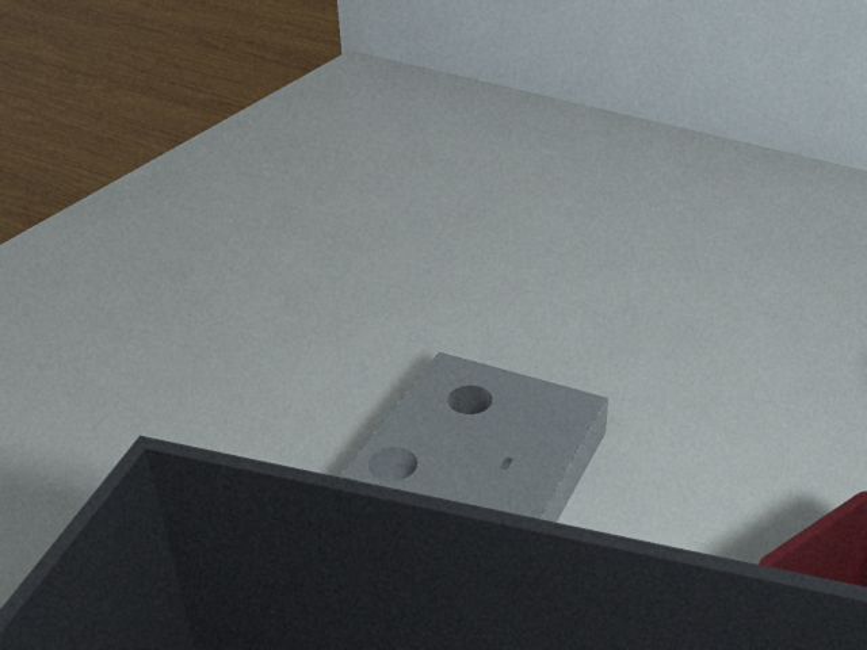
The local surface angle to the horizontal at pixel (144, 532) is 90°.
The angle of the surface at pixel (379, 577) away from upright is 0°.
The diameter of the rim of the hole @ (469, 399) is 3cm.
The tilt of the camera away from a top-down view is 54°.
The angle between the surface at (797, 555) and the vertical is 1°.
